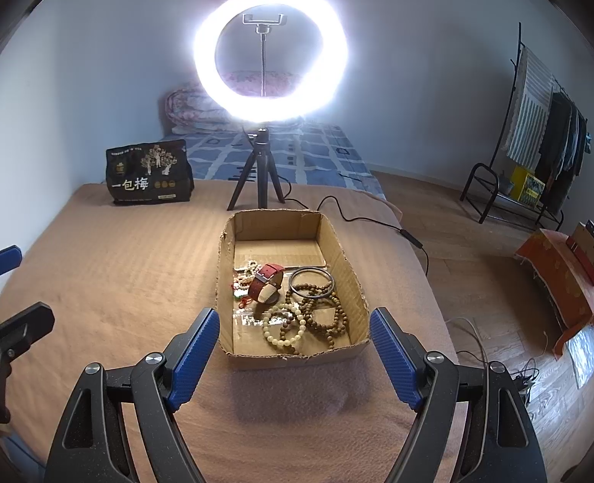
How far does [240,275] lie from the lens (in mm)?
366

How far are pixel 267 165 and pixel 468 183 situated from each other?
1.78 meters

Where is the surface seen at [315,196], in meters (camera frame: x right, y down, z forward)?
(0.048, -0.117, 0.598)

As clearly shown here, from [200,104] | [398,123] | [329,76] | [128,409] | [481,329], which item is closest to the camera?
[128,409]

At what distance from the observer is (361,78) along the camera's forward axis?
4.210 feet

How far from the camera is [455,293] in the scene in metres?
0.81

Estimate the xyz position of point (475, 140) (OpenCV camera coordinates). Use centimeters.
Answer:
(150.8, -86.4, 143.0)

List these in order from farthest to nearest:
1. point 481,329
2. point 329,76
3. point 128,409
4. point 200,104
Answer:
1. point 200,104
2. point 481,329
3. point 329,76
4. point 128,409

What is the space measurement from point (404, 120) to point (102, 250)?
6.085ft

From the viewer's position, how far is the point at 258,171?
433 millimetres

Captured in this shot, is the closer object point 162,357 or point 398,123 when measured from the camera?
point 162,357

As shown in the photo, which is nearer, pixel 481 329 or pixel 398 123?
pixel 481 329

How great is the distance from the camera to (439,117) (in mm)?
1380

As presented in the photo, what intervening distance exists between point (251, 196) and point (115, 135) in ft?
2.29

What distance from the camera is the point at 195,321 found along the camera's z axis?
0.10 meters

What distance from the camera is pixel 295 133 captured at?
1141mm

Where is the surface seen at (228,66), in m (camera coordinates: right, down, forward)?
(-0.426, -1.102, 1.138)

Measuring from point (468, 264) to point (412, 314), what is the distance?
0.93 meters

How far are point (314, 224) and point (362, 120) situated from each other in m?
1.42

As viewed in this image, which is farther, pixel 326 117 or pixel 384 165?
pixel 384 165

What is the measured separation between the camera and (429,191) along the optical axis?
160.0cm

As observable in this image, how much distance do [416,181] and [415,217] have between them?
0.64m

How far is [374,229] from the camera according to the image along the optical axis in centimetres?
52.0
